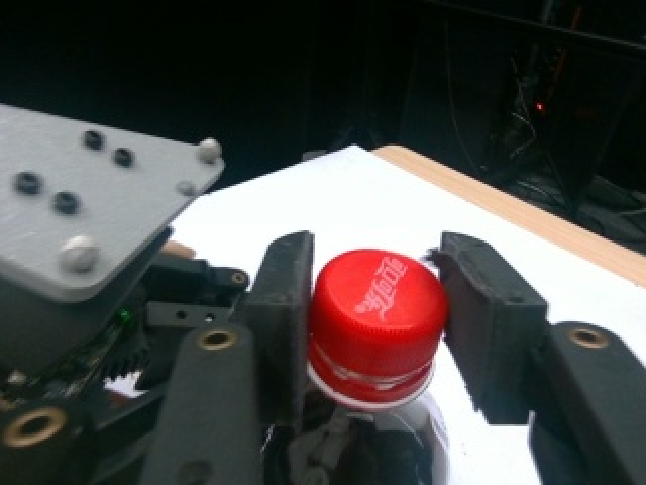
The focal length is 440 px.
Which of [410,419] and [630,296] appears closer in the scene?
[410,419]

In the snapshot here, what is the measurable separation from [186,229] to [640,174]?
190.6 centimetres

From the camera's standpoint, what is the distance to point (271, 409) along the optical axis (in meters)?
0.08

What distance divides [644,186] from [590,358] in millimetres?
2093

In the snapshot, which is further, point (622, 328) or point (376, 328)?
point (622, 328)

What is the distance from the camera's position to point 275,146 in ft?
4.61

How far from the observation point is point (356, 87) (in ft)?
4.75

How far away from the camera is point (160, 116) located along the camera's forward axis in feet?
3.52

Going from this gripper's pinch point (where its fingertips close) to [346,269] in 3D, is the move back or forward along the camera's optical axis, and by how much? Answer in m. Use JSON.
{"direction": "back", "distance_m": 0.021}

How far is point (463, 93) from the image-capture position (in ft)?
4.77

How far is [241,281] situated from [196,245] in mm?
283

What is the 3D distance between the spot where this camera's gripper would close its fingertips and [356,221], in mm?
379

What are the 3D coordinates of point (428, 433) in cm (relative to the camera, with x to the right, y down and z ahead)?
(2.7, 4.9, 11.1)

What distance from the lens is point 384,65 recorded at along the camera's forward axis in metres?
1.44

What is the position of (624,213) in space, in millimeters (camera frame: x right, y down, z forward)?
(1208, -117, 1701)

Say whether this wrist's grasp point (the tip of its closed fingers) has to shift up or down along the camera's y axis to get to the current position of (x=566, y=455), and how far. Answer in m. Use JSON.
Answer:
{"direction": "down", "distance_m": 0.024}

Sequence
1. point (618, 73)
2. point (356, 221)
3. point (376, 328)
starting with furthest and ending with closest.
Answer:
point (618, 73) > point (356, 221) > point (376, 328)

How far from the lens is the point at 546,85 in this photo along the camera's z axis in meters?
1.79

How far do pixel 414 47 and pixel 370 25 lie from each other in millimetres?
221

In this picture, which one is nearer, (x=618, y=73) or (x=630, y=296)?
(x=630, y=296)

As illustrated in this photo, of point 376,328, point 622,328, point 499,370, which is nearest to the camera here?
point 499,370

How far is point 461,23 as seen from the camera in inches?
47.12

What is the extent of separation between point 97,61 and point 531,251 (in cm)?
91.0

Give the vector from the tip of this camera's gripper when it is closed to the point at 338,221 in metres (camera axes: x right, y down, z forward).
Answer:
(0.004, -0.030, 0.375)

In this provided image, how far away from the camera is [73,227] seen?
83 mm

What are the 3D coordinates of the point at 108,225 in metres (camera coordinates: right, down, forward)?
(-0.042, -0.003, 0.087)

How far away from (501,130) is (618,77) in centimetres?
55.2
